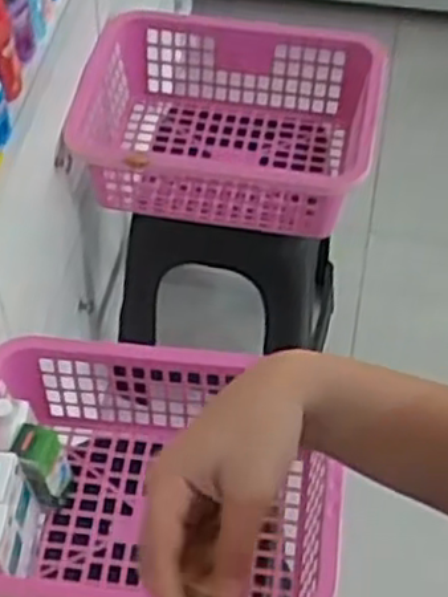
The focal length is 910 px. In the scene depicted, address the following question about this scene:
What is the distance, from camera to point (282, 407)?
0.446 m

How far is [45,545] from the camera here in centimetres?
102.5

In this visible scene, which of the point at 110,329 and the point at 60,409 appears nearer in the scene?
the point at 60,409

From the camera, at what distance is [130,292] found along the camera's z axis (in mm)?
1442

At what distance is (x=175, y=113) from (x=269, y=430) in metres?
1.115

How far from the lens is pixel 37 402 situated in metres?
1.098

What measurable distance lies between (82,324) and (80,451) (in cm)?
43.9

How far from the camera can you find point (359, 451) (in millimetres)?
472

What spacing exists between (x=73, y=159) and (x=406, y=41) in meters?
1.228

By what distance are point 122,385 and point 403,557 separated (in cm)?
40.6

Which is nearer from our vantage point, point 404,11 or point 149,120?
point 149,120

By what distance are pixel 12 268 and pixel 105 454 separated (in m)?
0.831

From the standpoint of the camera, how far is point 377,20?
2.313 meters

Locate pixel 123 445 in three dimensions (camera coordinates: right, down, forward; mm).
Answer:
(-124, 181, 1114)

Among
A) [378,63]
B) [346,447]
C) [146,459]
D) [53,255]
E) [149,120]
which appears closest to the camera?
[346,447]

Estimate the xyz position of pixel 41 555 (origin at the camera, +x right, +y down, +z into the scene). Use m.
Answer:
(-0.211, 0.296, 1.023)

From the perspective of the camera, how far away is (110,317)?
1.667 metres

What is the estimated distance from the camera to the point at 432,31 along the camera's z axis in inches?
90.34

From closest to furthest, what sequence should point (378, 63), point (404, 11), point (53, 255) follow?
point (378, 63) → point (53, 255) → point (404, 11)

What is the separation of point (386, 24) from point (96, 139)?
42.67 inches

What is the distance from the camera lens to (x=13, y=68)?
114.7cm

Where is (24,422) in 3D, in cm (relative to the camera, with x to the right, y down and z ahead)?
(-22.3, 13.8, 100.1)

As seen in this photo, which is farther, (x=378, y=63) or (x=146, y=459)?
(x=378, y=63)
